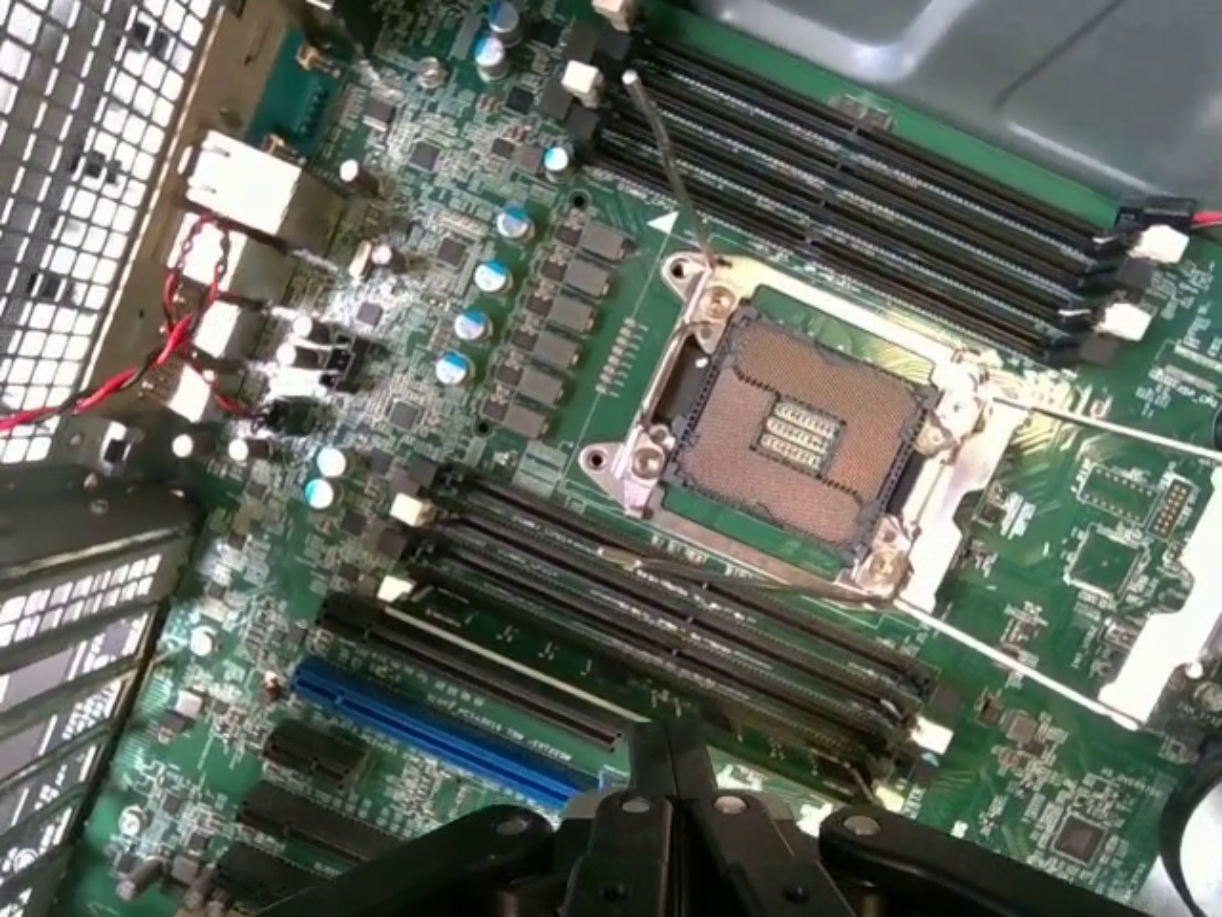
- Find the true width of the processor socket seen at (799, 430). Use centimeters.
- To grasp the processor socket seen at (799, 430), the gripper must open about 5.9 centimeters.
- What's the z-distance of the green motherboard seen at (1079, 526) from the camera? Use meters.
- The distance between the lens and the green motherboard seen at (1079, 526) is 0.205 meters.
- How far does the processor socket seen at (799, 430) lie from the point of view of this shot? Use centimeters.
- The processor socket seen at (799, 430) has a depth from the camera of 20.5 centimeters.
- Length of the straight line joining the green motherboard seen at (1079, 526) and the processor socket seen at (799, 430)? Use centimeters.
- The segment joining the green motherboard seen at (1079, 526) and the processor socket seen at (799, 430) has a length of 8.2 centimeters.
